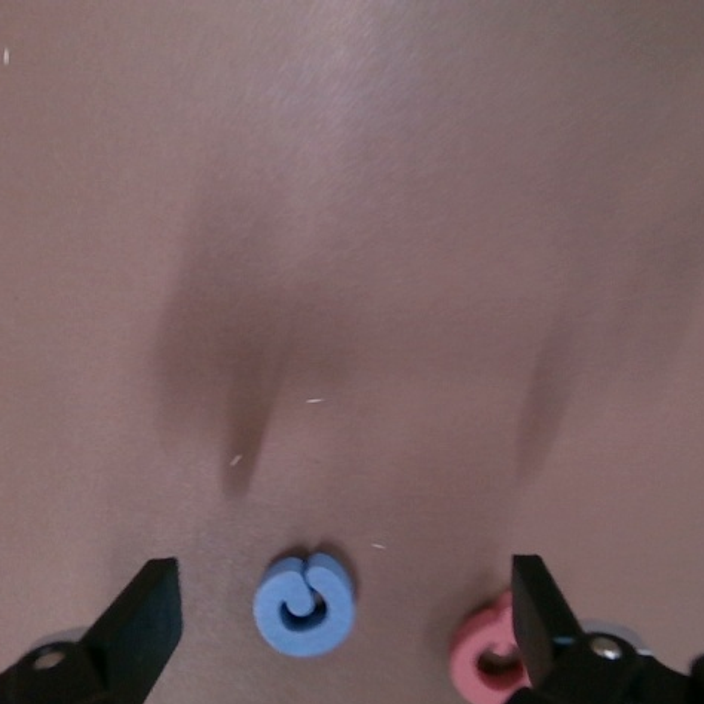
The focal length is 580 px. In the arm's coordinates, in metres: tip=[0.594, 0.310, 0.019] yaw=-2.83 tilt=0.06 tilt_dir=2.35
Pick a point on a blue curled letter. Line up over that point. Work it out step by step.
Blue curled letter: at (303, 603)
Where the gripper would land: (347, 532)
Offset right in the image ≈ -0.014 m
Offset up in the image ≈ -0.020 m
Image right, in the arm's axes = (cos(yaw), sin(yaw)) = (cos(-2.83), sin(-2.83)) = (-0.952, -0.307)
Image up, in the arm's axes = (-sin(yaw), cos(yaw)) = (0.307, -0.952)
Move = offset right * image right + offset up * image up = -0.014 * (-0.952, -0.307) + (-0.020) * (0.307, -0.952) = (0.007, 0.023) m
Target = tip + move = (0.594, 0.310) + (0.007, 0.023) = (0.601, 0.333) m
Distance to move = sqrt(0.007^2 + 0.023^2) = 0.024 m
Lined up already (within 0.02 m)? 0.024 >= 0.02, so no
